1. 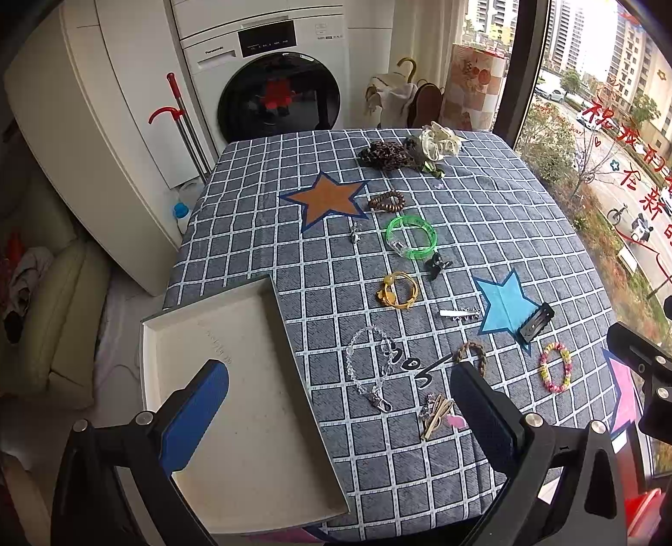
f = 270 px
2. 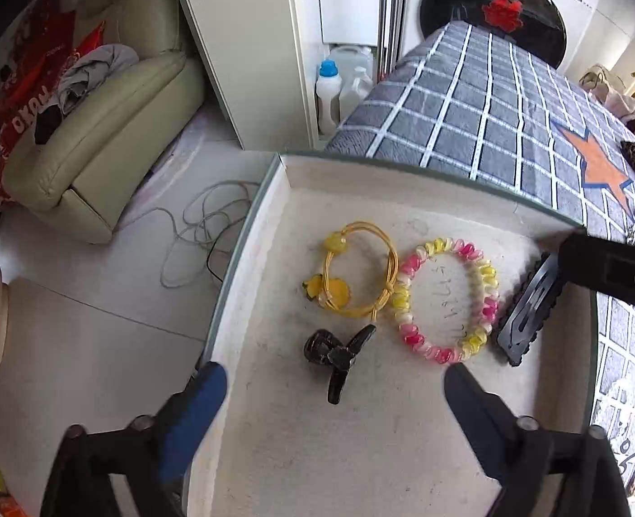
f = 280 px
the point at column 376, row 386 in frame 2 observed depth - 0.132 metres
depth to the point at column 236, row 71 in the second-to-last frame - 0.702 metres
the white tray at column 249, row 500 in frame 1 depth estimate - 0.204 metres
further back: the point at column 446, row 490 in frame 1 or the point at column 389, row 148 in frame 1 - the point at column 389, row 148 in frame 1
